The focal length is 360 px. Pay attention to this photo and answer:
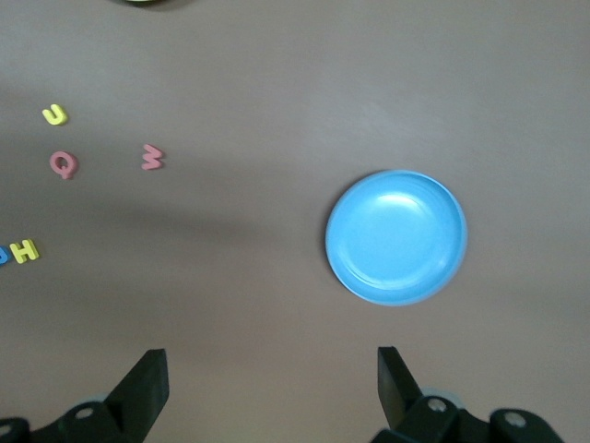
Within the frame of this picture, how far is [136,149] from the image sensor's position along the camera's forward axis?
1.649 ft

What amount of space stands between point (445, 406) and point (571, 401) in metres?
0.679

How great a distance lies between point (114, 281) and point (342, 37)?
1.589 ft

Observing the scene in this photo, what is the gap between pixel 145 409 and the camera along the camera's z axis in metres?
0.126

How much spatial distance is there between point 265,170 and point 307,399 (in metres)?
0.380

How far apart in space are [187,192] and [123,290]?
0.188 meters

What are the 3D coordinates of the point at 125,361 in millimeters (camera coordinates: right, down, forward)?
(-278, 224, 575)

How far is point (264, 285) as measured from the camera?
0.546m

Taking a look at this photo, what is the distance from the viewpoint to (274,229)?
0.527 m

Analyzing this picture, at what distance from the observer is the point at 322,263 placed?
53.8cm

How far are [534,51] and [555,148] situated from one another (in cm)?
13.6

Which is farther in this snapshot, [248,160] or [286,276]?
[286,276]

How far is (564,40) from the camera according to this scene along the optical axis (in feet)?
1.540

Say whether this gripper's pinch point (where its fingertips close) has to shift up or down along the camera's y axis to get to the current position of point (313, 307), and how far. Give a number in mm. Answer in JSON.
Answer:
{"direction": "down", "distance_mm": 72}

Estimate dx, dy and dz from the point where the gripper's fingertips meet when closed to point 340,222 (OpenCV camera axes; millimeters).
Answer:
(73, -60, 346)

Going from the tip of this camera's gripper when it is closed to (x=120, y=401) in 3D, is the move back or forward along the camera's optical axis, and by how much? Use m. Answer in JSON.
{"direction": "back", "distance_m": 0.051}

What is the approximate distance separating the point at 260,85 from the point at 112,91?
0.204 m

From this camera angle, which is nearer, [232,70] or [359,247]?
[232,70]

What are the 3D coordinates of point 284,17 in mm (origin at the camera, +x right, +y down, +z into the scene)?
(-17, -269, 465)

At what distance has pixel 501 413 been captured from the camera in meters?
0.098

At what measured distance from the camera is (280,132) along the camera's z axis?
0.497 meters

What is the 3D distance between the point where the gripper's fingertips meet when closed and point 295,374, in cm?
45.4

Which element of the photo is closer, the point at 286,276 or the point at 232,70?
the point at 232,70

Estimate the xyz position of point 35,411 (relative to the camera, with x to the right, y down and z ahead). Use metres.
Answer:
(-0.440, 0.316, 0.595)

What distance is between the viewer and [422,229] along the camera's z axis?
0.520 metres
